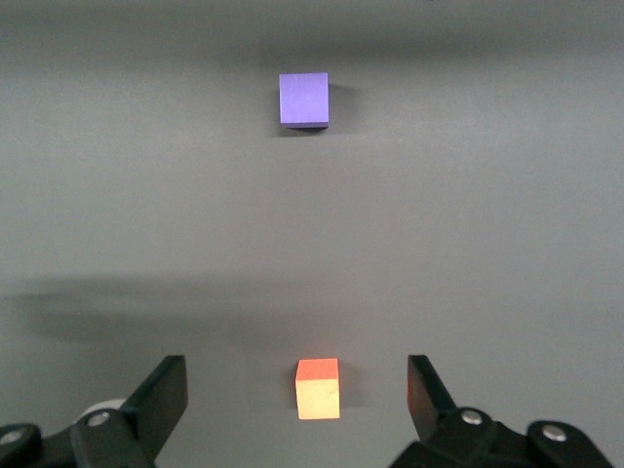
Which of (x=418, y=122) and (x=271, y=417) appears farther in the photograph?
(x=271, y=417)

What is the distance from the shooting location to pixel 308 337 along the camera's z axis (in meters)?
0.591

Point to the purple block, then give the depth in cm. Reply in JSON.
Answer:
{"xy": [304, 98], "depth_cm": 47.8}

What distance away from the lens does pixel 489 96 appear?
0.517 meters

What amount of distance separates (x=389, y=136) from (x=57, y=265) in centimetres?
54.9

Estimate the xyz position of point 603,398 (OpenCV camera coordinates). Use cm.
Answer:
(45.0, 25.4, 58.4)

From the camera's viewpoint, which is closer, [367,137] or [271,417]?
[367,137]

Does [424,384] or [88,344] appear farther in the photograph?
[88,344]

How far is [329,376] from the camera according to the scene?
0.547 metres

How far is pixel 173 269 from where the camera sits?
22.92 inches

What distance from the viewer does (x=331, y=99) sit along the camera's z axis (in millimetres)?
528

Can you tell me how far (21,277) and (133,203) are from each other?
8.98 inches

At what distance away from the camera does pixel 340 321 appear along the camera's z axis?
1.913 feet

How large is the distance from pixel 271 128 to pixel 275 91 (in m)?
0.051

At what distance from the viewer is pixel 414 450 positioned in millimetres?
84

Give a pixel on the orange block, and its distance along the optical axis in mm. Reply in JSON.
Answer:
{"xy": [317, 388], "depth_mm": 544}

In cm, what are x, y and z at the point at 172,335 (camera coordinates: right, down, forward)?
(-22.8, 16.1, 60.2)

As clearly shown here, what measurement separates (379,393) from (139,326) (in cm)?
39.9

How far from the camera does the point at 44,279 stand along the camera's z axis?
596 millimetres
